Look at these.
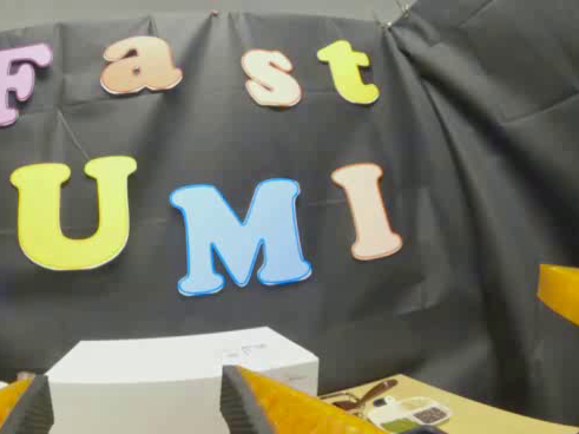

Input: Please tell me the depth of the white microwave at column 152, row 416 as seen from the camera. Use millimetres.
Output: about 469 mm
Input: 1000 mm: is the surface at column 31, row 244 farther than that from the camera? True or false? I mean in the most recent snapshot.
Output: false
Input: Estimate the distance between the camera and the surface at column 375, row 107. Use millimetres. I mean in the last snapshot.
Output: about 1283 mm
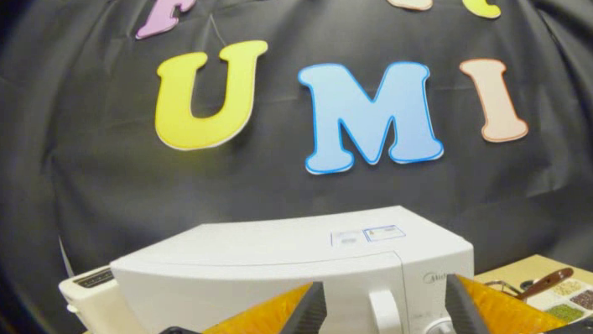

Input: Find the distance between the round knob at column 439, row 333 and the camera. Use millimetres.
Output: about 209 mm
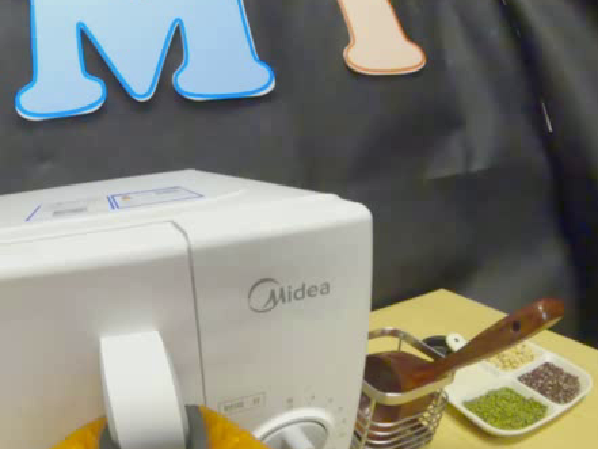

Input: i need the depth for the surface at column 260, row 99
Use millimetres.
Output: about 577 mm
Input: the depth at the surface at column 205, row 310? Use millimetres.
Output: about 142 mm
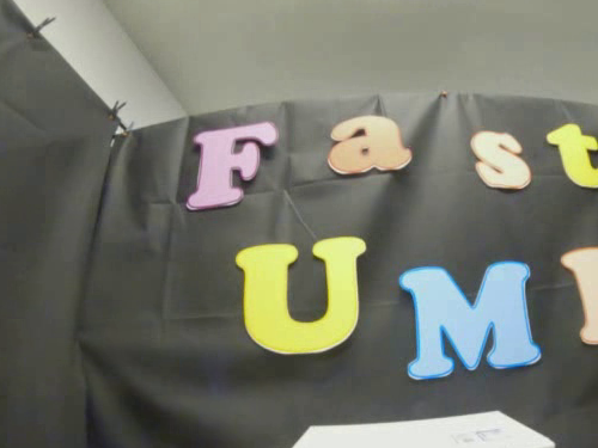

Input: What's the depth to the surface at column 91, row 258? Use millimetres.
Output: about 1090 mm
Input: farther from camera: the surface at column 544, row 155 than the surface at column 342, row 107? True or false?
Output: false
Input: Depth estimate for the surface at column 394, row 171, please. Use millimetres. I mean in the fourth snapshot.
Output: about 1131 mm
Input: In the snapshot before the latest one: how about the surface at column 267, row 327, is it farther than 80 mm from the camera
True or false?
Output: true
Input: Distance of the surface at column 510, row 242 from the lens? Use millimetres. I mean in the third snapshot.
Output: about 814 mm
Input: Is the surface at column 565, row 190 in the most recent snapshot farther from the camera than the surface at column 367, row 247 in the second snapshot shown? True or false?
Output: true
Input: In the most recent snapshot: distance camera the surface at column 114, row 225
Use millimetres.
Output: about 1147 mm
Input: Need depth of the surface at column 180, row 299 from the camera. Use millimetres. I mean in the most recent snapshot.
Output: about 1015 mm
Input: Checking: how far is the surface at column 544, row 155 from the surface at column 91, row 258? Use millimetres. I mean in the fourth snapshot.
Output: about 1514 mm
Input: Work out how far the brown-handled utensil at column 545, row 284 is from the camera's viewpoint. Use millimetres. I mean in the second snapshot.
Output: about 189 mm
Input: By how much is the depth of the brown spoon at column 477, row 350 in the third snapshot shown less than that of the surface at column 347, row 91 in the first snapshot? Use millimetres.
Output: 994 mm
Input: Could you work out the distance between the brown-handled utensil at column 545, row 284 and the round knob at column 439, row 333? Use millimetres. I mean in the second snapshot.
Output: about 155 mm
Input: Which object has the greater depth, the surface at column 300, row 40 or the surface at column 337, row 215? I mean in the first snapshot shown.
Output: the surface at column 300, row 40
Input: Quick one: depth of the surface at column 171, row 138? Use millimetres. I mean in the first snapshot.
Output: about 996 mm
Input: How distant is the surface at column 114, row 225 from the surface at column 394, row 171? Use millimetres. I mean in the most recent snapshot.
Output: about 893 mm
